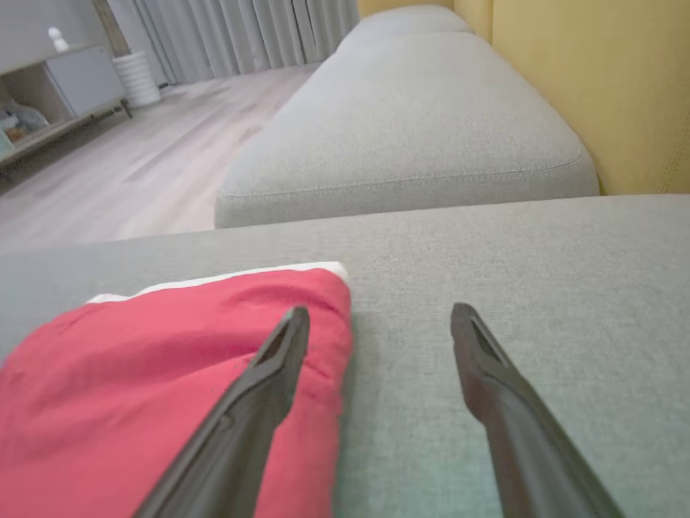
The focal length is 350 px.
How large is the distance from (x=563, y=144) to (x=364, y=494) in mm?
496

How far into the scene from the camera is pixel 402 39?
45.55 inches

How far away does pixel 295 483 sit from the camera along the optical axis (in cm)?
11.0

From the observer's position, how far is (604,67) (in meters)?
0.463

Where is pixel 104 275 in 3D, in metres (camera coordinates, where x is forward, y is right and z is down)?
(0.323, -0.209, 0.015)

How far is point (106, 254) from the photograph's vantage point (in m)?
0.364

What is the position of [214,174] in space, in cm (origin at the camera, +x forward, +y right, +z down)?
(154.9, -53.8, -34.8)

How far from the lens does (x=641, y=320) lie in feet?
0.590

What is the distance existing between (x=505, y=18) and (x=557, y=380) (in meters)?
1.180

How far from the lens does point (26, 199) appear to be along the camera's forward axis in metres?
1.766

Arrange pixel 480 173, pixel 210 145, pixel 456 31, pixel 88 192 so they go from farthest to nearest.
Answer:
pixel 210 145, pixel 88 192, pixel 456 31, pixel 480 173

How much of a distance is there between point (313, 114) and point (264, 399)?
25.57 inches

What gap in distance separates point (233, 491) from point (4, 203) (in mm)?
2388

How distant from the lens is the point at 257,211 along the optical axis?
1.709 feet

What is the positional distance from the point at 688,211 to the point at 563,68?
1.461 feet

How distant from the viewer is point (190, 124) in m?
2.280

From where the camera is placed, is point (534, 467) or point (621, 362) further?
point (621, 362)

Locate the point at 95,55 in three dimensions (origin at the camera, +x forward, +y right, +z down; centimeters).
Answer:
(241.5, -158.3, -128.8)

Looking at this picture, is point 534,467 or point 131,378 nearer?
point 534,467

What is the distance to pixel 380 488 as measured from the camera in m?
0.138

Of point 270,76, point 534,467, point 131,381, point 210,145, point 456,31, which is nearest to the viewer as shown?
point 534,467

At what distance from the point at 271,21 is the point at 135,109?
1.320 m

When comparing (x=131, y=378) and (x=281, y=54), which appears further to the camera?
(x=281, y=54)
